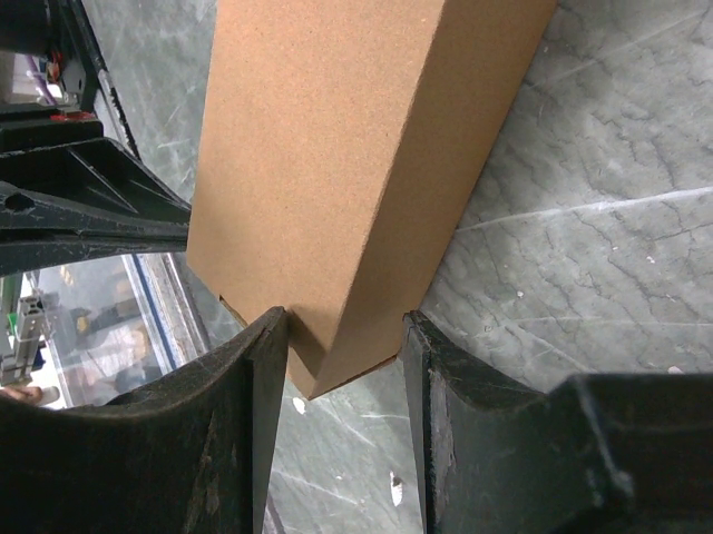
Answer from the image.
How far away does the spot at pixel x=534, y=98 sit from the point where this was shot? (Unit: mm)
133 millimetres
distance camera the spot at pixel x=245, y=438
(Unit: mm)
95 millimetres
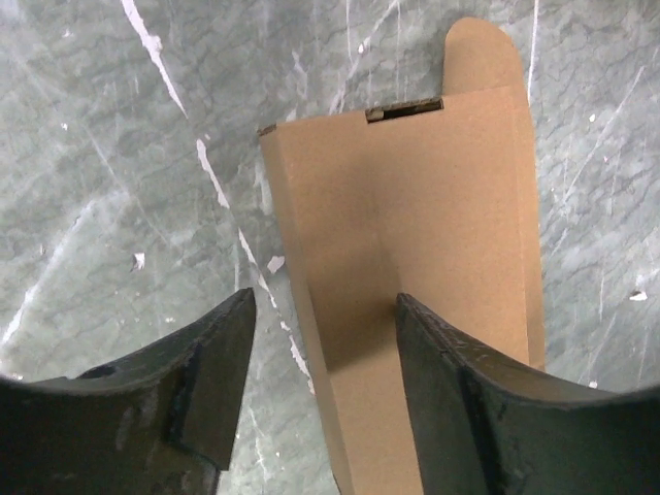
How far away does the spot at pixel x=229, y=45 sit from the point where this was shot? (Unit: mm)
164 millimetres
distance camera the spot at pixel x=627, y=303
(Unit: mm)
273 millimetres
